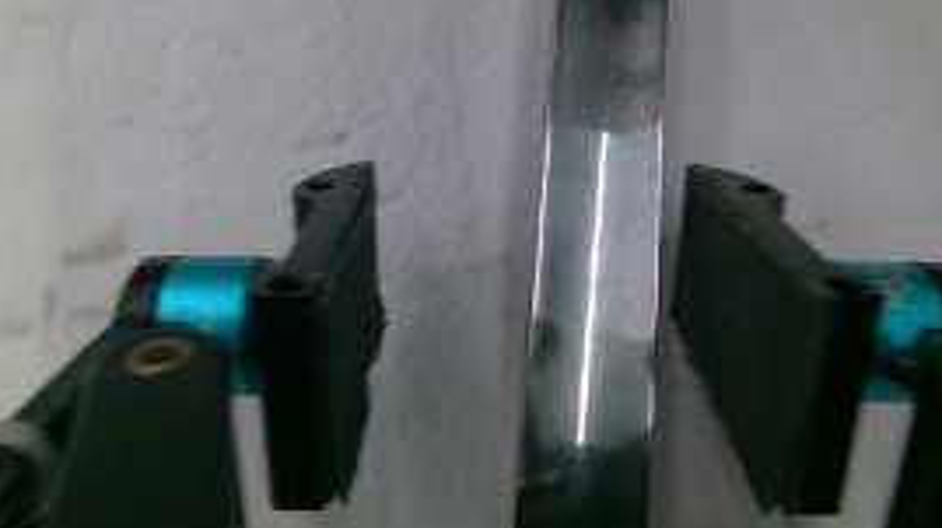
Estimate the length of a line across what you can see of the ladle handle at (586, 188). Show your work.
Real size ≈ 1.4 cm
Edge pixels: (543, 185), (658, 193)
Size in pixels = sqrt((658 - 543)^2 + (193 - 185)^2) = 115 px
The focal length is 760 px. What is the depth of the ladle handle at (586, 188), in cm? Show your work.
Distance = focal length * real size / size in pixels = 760 * 1.4 / 115 = 9.3 cm
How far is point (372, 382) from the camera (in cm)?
11.1
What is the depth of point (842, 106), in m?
0.12
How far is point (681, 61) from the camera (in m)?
0.12
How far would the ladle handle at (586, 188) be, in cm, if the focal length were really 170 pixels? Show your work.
Distance = focal length * real size / size in pixels = 170 * 1.4 / 115 = 2.1 cm
